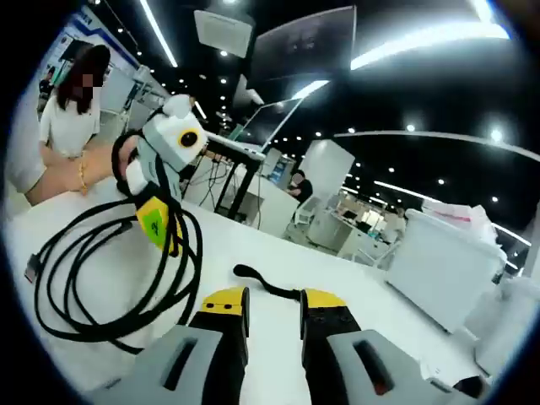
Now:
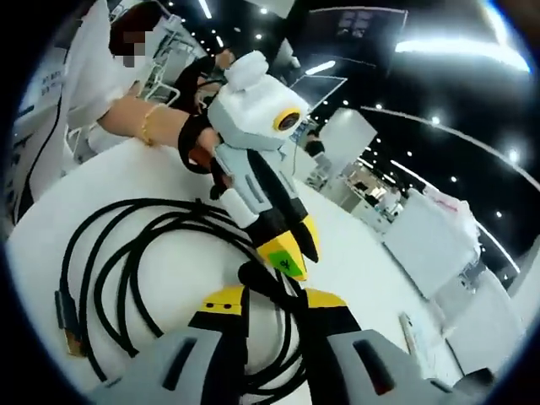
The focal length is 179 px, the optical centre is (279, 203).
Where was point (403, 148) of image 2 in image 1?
[384, 165]
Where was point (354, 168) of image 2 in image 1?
[340, 198]
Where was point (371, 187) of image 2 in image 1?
[360, 213]
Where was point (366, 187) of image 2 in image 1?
[355, 214]
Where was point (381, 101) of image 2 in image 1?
[352, 124]
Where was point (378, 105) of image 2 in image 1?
[350, 129]
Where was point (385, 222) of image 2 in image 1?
[381, 245]
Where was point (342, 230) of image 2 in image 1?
hidden
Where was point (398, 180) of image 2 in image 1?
[386, 198]
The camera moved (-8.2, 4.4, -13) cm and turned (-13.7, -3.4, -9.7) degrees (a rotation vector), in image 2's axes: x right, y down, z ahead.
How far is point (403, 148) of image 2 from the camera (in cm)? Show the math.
In image 1: (384, 165)
Lens distortion: too large to triangulate
Estimated depth ≈ 407.3 cm
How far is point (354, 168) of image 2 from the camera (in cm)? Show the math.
In image 1: (340, 198)
Lens distortion: too large to triangulate
Estimated depth ≈ 398.9 cm
